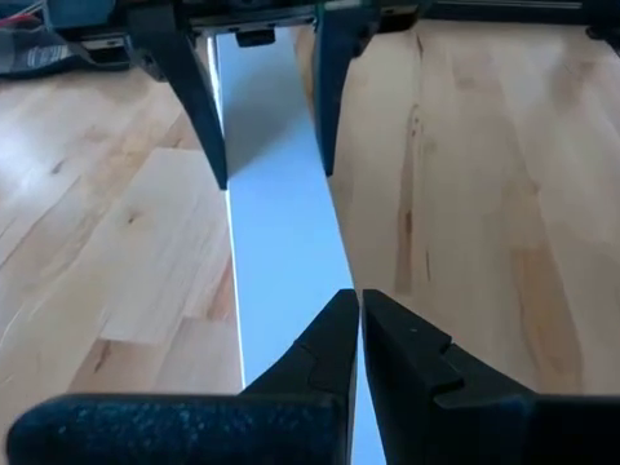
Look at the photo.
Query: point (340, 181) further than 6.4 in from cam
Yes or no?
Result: yes
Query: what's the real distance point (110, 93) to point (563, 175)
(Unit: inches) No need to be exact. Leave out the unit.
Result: 17
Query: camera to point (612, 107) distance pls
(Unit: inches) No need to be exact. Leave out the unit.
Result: 15
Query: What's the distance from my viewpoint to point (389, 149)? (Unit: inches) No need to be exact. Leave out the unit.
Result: 14
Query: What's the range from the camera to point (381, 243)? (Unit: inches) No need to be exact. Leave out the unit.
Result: 11
